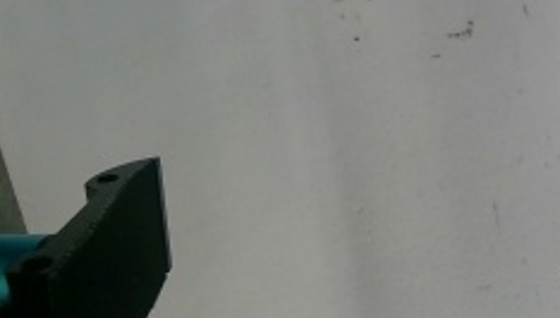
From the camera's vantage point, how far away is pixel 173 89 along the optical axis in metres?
0.267

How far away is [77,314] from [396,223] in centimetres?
21.8

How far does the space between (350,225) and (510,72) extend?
115 mm

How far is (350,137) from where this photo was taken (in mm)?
267

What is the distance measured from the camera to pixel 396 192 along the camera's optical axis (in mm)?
269

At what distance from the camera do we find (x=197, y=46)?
0.865 ft

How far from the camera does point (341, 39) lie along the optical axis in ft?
0.856

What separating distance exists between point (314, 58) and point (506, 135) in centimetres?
10.7

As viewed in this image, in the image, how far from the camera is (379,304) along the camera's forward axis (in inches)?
10.90

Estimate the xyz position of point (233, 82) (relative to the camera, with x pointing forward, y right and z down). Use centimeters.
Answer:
(26.5, -2.3, -3.9)

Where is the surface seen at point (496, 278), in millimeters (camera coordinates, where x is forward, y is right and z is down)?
(273, 117, 65)

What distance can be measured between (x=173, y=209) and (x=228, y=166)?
3.7cm

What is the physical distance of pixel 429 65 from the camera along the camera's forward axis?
0.856ft

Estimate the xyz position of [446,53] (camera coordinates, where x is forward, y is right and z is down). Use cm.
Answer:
(26.0, 8.5, -5.4)

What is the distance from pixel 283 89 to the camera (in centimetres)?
26.5

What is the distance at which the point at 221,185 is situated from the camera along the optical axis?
0.892 feet

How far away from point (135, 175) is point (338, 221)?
0.620 feet

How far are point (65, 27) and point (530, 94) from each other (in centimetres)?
23.8
